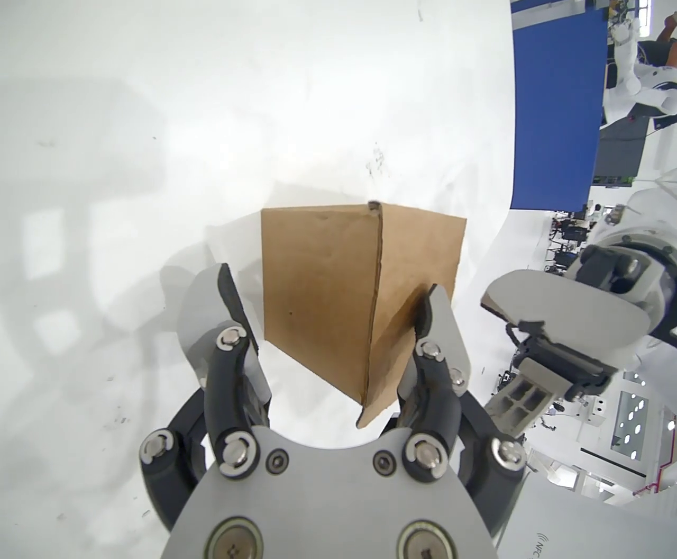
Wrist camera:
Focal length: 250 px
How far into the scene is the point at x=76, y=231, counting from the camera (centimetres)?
8.9
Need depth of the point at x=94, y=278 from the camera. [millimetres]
96
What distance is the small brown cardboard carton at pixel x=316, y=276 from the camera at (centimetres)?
11.1
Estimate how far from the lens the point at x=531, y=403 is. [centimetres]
14.3
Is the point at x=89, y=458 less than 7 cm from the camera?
no
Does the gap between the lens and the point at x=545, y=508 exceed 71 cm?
no
